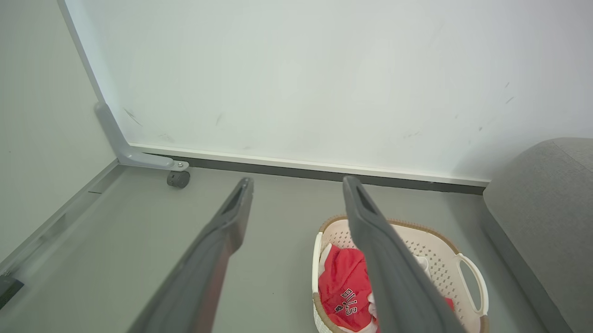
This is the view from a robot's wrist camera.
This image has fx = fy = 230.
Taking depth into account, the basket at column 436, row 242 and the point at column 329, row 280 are 250 mm apart.
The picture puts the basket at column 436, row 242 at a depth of 485 mm.
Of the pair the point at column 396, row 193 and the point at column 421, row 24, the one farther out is the point at column 396, row 193.
